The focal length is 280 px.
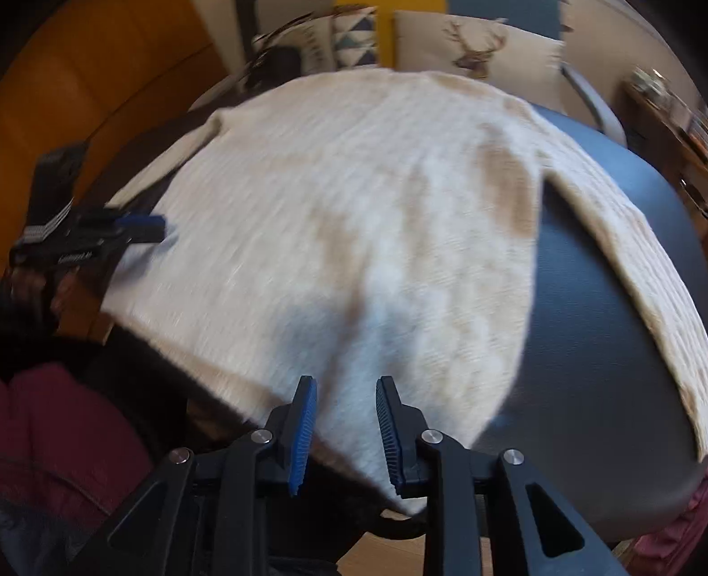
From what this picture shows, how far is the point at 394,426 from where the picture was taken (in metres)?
0.08

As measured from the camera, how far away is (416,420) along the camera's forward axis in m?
0.08

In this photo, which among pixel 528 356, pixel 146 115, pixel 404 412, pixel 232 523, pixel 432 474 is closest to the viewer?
pixel 232 523

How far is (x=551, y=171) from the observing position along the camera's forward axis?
0.24 m

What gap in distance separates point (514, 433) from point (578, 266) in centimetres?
16.5

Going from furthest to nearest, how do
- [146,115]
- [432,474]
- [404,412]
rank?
[146,115]
[404,412]
[432,474]

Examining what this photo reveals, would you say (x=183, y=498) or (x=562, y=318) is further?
(x=562, y=318)

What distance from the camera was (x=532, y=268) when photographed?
19.8cm

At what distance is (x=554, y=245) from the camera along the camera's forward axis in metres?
0.21

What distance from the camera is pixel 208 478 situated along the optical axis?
5.5 centimetres

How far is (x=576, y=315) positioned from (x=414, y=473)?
213 mm

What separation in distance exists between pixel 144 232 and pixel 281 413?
0.699 feet

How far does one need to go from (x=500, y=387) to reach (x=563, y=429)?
7.2 cm

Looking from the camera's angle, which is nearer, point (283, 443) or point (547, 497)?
point (547, 497)

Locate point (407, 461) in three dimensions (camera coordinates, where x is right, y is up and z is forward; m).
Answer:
(0.016, -0.049, 0.067)

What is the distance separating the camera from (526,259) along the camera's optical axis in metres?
0.20

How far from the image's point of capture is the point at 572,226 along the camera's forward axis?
215mm

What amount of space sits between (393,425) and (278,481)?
0.04 metres

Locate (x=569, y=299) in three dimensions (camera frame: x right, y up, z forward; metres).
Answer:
(0.188, -0.006, 0.188)

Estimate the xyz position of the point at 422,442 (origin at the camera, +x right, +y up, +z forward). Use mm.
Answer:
(21, -45, 71)

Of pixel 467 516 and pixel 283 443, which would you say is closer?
pixel 467 516

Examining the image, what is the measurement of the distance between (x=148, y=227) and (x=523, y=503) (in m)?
0.29

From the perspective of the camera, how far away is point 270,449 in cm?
6.9
